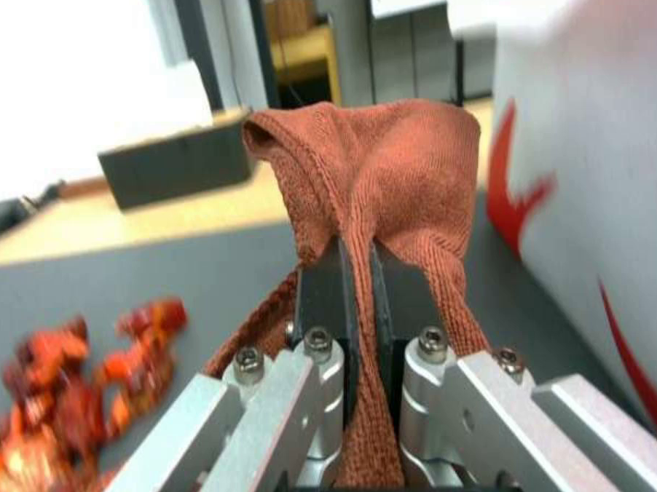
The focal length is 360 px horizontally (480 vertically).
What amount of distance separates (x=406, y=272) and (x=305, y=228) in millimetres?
50

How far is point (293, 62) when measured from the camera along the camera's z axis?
2.053m

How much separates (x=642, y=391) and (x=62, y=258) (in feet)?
2.105

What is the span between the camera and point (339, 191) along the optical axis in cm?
14.8

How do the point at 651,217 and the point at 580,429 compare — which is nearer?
the point at 580,429

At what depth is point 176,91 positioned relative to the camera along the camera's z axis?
55.1 centimetres

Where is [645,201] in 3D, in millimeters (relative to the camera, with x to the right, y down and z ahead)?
(126, -13, 142)

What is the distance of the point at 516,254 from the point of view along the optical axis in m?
0.300

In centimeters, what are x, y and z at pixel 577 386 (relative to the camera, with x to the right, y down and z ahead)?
(5.3, 2.2, 7.5)

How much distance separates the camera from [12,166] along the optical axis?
0.791 metres

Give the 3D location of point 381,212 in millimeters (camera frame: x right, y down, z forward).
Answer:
(22, -10, 147)

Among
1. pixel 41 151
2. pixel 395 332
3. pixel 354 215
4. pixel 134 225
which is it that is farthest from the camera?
pixel 41 151

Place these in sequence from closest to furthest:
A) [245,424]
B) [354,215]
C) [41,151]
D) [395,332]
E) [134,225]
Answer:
[245,424] → [395,332] → [354,215] → [134,225] → [41,151]

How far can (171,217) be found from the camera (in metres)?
0.551

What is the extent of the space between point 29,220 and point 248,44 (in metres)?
0.668

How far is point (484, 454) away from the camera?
0.236 ft

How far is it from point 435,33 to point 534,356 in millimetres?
2533

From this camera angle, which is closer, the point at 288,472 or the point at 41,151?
the point at 288,472

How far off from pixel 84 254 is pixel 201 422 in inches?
21.53

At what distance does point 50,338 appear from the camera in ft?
0.903

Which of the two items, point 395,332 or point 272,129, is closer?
point 395,332

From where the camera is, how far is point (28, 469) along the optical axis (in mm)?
216

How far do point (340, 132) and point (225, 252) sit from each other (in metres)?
0.292
